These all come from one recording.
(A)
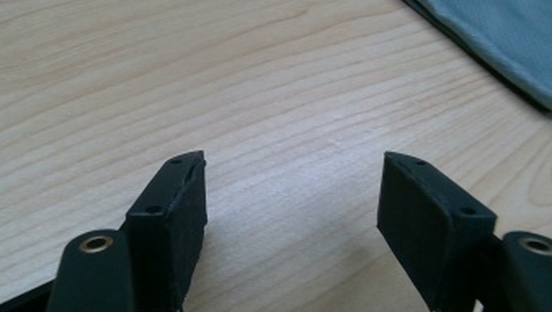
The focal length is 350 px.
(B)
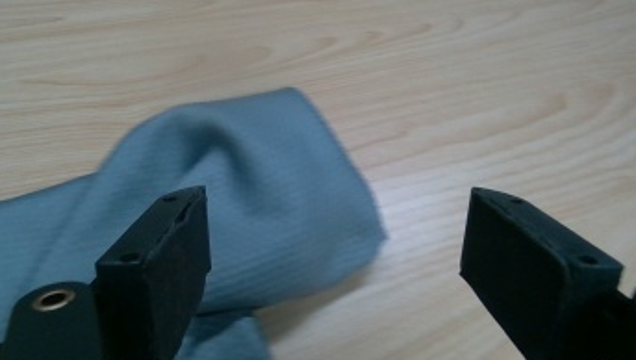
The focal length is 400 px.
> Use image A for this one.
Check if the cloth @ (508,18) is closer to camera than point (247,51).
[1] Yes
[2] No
2
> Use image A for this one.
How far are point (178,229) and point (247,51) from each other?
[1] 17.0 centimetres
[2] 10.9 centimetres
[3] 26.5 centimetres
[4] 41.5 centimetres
2
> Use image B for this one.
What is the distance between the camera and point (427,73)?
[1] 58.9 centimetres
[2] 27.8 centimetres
2
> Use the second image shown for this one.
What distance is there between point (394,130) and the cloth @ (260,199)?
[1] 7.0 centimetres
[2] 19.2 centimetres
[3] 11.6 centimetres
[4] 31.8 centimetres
3
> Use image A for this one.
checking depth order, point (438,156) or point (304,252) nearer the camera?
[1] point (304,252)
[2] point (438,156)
1
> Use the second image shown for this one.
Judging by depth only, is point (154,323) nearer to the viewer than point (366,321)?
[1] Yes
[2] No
1
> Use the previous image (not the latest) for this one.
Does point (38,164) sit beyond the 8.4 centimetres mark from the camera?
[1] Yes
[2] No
1
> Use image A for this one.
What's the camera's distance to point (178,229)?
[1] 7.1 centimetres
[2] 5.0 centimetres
1
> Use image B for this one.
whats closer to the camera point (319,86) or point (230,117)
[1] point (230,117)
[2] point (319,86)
1
